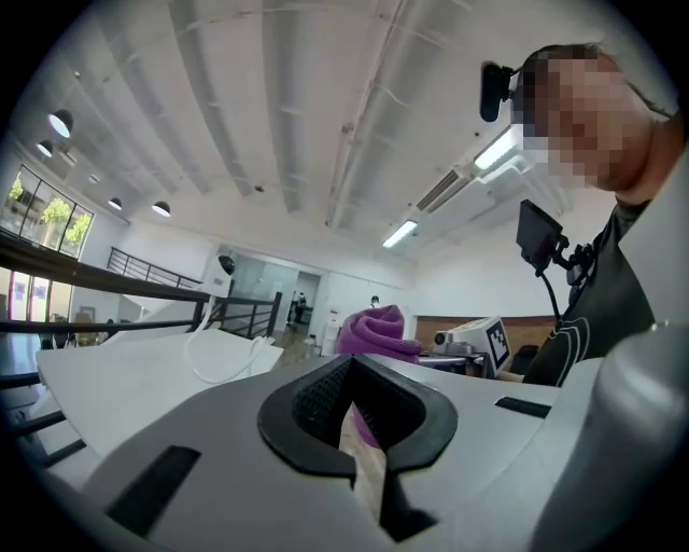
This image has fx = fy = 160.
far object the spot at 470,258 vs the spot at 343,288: the spot at 343,288
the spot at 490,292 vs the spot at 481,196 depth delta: 0.5 m
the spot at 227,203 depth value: 4.3 m
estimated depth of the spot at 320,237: 4.8 m
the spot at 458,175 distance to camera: 1.7 m
